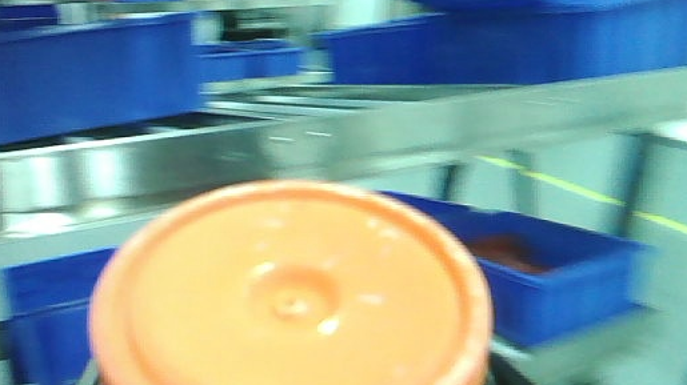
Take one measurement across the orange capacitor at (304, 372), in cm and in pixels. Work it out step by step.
Actual size ~ 4.4 cm
Edge pixels: (99, 372), (486, 372)
Apparent size = 486 - 99 = 387 px
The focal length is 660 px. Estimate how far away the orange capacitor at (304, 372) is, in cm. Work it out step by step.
Depth = focal length * actual size / apparent size = 660 * 4.4 / 387 = 7.5 cm
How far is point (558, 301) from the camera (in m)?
2.006
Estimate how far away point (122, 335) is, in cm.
7.8
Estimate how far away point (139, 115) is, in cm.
108.7
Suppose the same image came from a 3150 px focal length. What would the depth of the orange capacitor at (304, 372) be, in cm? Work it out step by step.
Depth = focal length * actual size / apparent size = 3150 * 4.4 / 387 = 35.8 cm
